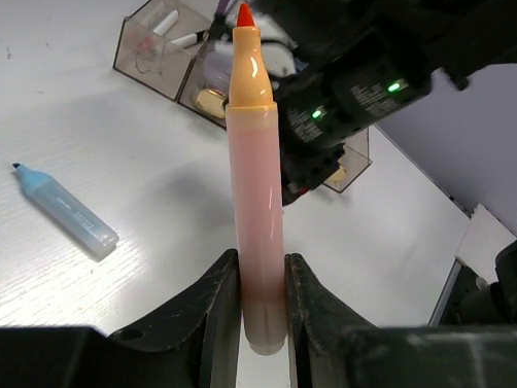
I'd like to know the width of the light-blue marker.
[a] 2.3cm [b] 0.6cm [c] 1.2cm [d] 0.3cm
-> a
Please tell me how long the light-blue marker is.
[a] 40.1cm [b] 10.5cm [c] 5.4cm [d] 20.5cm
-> b
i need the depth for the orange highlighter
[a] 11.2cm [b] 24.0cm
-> a
